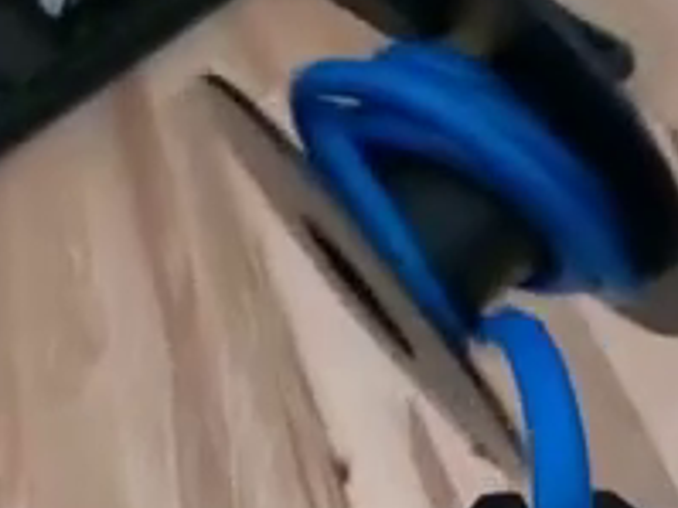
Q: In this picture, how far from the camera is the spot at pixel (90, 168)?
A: It's 54.1 centimetres away.
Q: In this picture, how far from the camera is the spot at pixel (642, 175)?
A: It's 13.3 centimetres away.
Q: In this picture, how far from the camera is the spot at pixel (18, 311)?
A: It's 50.4 centimetres away.
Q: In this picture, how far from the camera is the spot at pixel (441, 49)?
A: It's 14.7 centimetres away.
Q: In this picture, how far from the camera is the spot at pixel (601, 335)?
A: It's 33.7 centimetres away.
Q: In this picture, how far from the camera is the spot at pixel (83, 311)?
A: It's 48.0 centimetres away.
